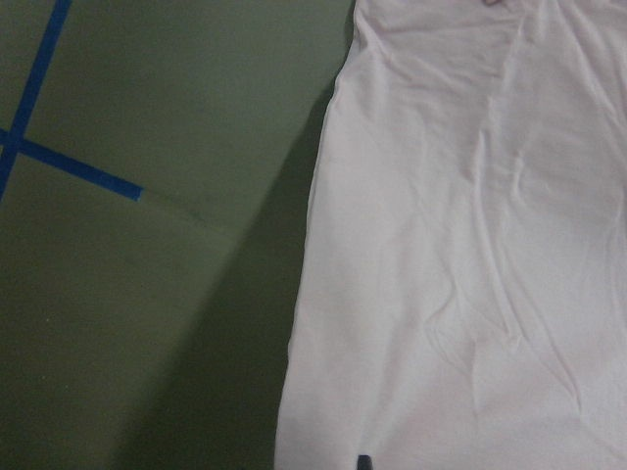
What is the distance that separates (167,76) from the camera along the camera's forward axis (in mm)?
297

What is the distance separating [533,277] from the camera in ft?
0.96

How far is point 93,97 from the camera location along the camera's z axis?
0.30m

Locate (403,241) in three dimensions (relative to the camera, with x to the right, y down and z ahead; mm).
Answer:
(57, 2, 294)

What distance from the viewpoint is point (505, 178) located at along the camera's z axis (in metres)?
0.29

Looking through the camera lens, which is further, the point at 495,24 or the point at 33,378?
the point at 33,378

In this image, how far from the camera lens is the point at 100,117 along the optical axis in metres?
0.30

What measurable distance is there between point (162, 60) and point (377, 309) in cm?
21.4

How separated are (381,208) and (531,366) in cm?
14.2

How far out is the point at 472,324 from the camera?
0.29 metres

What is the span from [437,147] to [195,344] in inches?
8.10

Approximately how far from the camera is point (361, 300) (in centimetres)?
29.1

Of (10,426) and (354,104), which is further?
(10,426)

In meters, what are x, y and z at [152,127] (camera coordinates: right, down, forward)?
(-0.106, -0.072, 0.300)

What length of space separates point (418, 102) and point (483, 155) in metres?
0.05

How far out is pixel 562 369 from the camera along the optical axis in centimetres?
29.5

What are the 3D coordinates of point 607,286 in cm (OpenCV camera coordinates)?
(18.9, 3.1, 29.2)

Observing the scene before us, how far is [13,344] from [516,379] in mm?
340

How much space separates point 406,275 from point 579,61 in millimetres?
171

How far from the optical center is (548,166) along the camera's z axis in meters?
0.29
